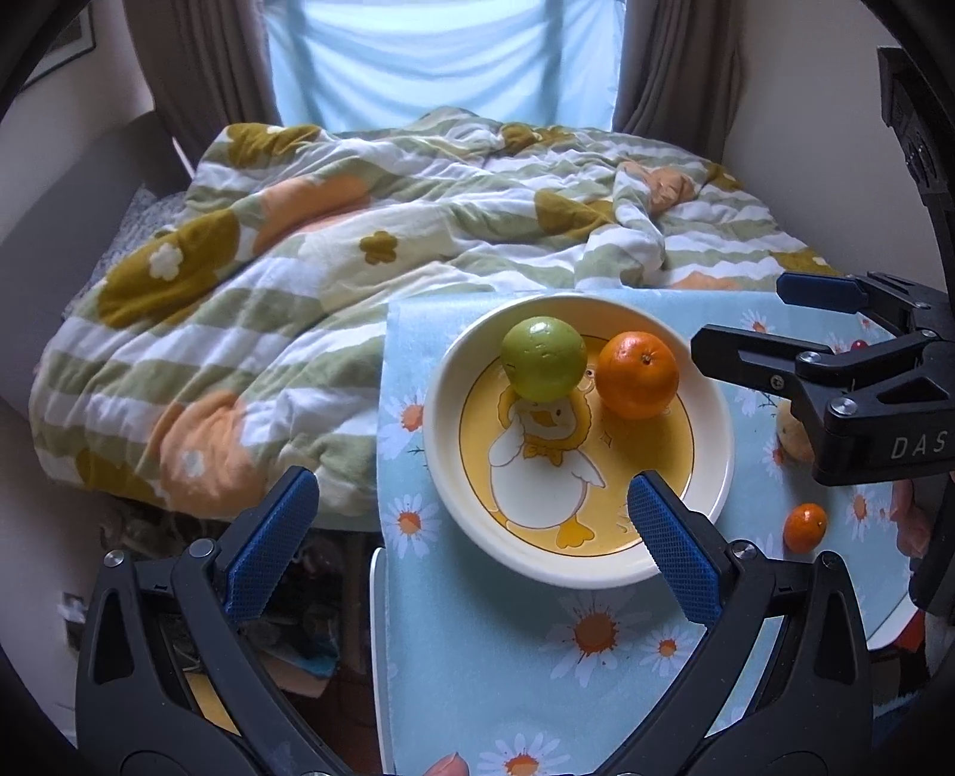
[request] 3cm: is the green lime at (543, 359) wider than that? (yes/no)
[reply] Yes.
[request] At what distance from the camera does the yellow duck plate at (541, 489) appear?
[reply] Around 21.1cm.
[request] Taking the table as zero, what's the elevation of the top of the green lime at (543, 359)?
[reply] Around 5.8cm.
